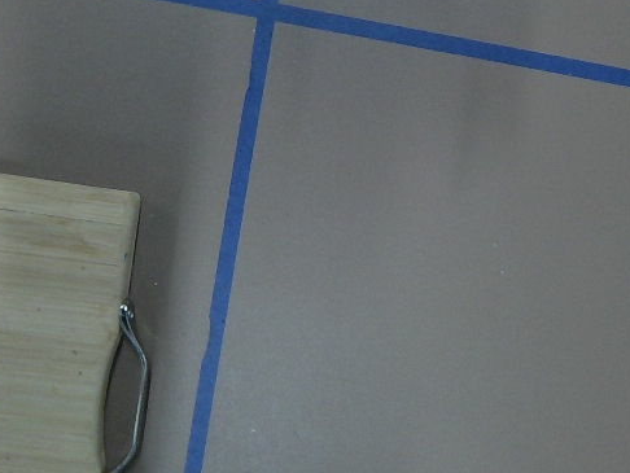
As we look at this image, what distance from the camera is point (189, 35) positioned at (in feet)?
1.128

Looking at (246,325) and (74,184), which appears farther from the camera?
(246,325)

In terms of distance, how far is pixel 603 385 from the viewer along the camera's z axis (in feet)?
1.223

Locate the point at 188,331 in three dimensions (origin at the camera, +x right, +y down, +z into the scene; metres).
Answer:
(-0.074, 0.056, 0.359)

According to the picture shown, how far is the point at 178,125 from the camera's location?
0.348 metres

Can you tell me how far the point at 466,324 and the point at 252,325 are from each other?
0.130 metres

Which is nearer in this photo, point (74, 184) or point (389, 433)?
point (74, 184)

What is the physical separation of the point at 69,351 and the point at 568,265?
29.6 centimetres

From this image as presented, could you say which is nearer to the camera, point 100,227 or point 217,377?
point 100,227

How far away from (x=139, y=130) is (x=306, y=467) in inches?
8.82

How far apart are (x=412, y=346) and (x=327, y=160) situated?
12.4 centimetres

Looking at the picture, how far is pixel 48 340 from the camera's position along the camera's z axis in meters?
0.338

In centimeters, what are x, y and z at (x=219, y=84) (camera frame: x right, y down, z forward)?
(-5.5, -8.8, 34.7)

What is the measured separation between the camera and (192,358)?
0.360 metres

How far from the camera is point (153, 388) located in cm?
36.1

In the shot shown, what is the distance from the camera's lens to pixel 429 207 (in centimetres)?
35.9

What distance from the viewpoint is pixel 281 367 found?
1.192 feet

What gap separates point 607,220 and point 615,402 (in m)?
0.115

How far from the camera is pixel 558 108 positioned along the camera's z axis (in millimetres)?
356

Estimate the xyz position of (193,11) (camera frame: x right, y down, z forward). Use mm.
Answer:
(-70, -130, 343)

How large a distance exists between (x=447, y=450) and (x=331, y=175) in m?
0.184
